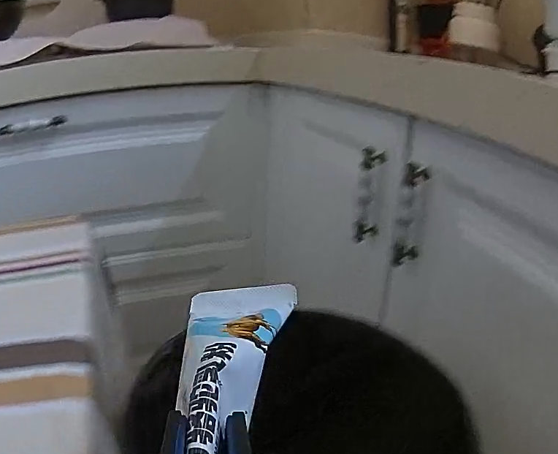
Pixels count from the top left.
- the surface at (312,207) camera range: 726 mm
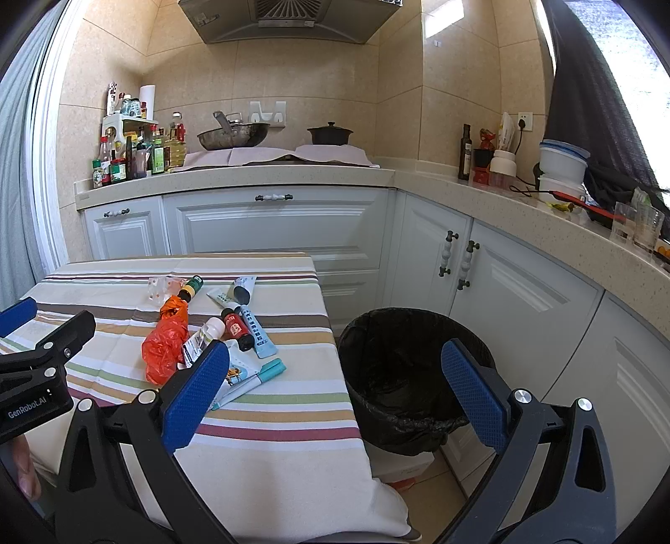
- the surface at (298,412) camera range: 208 mm
